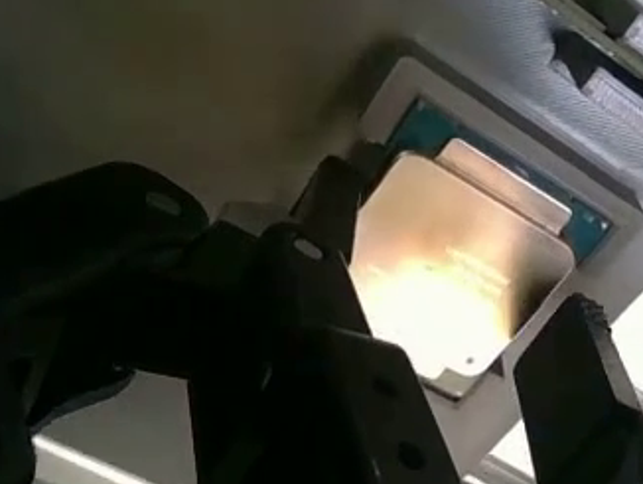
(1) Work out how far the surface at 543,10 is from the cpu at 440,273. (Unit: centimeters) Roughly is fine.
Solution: 5 cm
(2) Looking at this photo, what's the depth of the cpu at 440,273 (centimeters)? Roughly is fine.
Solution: 15 cm
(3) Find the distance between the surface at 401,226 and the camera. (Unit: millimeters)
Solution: 143 mm
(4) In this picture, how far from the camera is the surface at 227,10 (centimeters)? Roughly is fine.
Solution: 15 cm
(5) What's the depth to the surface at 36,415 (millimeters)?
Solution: 94 mm
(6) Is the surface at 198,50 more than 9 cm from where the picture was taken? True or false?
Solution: True
